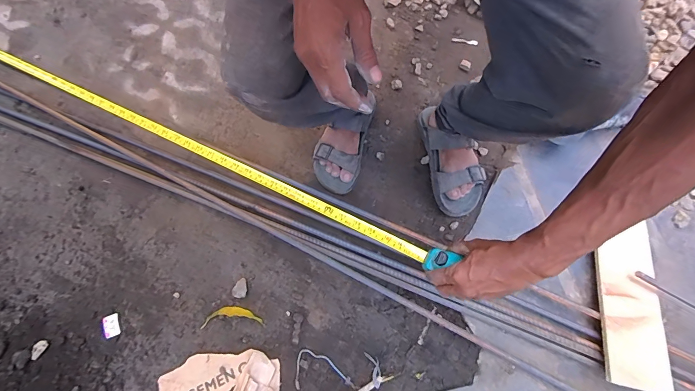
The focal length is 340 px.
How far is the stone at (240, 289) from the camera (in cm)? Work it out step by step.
Endpoints: (242, 277), (242, 298)
Physical size: about 4.5 cm
Size in the image = 298 - 277 = 21 px
Depth = focal length * physical size / size in the image = 340 * 4.5 / 21 = 72.9 cm
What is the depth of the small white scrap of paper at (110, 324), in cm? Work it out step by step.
Endpoints: (109, 315), (113, 337)
Physical size: about 4.8 cm
Size in the image = sqrt((113 - 109)^2 + (337 - 315)^2) = 22 px
Depth = focal length * physical size / size in the image = 340 * 4.8 / 22 = 74.2 cm
